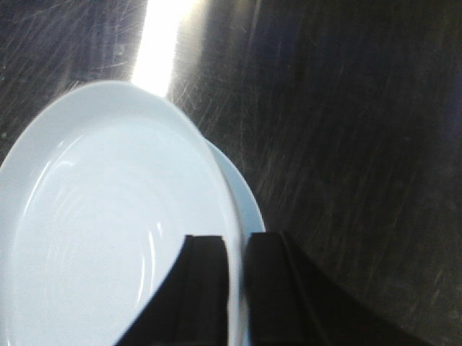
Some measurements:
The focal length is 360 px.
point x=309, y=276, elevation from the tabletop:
4.7 inches
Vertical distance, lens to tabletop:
8.4 inches
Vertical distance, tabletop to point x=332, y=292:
4.9 inches
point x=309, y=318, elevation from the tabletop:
5.2 inches
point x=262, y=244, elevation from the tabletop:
4.3 inches
